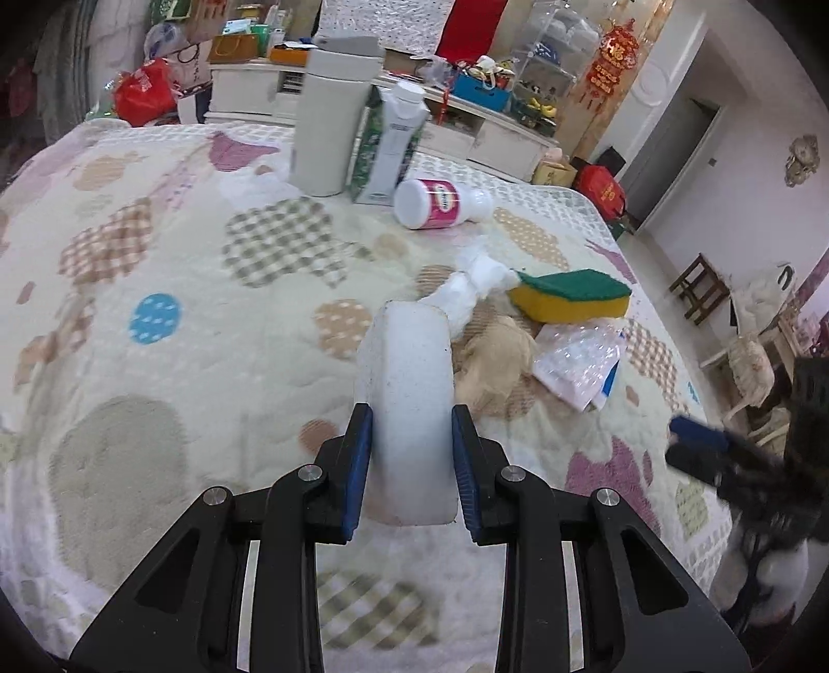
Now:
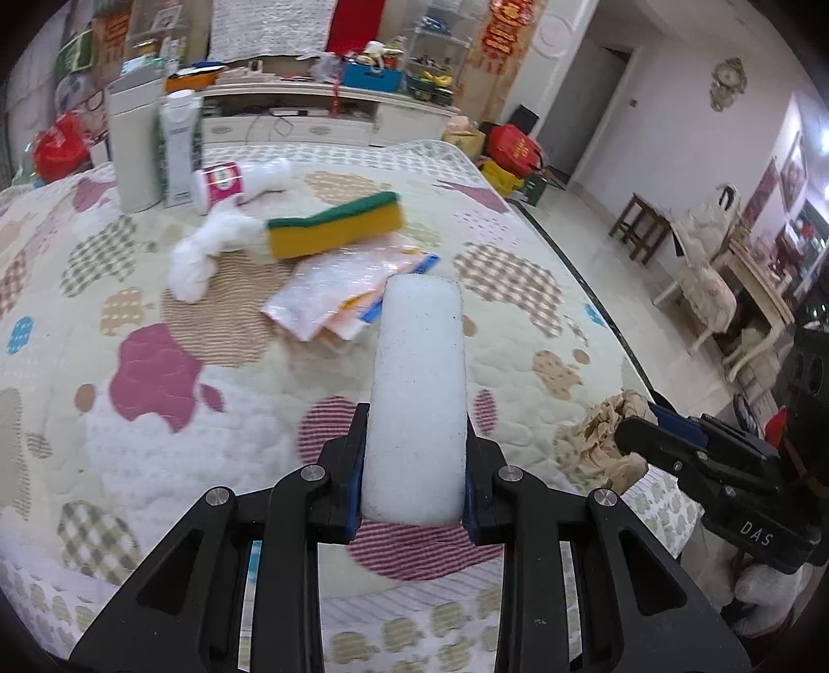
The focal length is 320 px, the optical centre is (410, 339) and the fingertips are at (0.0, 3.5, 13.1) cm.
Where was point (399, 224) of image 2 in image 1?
[622, 312]
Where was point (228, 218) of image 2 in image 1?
[493, 264]
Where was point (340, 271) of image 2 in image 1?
[587, 348]
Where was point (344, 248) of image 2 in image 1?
[582, 324]
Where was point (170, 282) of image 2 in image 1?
[450, 322]
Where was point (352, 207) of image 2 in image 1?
[596, 289]
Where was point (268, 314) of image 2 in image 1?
[536, 375]
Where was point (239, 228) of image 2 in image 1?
[503, 278]
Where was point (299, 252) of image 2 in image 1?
[553, 319]
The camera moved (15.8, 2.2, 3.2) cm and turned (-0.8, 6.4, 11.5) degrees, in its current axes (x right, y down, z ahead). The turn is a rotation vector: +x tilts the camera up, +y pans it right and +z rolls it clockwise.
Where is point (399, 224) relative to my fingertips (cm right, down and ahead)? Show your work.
Same point in image 1: (622, 312)
Lens distortion: too large to triangulate
Estimated depth ≈ 22.2 cm
Right of the camera ≈ -0.8 cm
Down from the camera ≈ -8.3 cm
Offset = (right, down, depth) - fingertips = (-0.8, -8.3, 22.2) - (0.0, 3.5, 13.1) = (-0.8, -11.8, 9.1) cm
Between the fingers? no
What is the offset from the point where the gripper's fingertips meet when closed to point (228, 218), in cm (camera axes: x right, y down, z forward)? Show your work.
Same point in image 1: (493, 264)
Lens distortion: too large to triangulate
Estimated depth ≈ 19.7 cm
Right of the camera ≈ -13.5 cm
Down from the camera ≈ -9.0 cm
Offset = (right, down, depth) - fingertips = (-13.5, -9.0, 19.7) - (0.0, 3.5, 13.1) = (-13.5, -12.5, 6.6) cm
Between the fingers? no
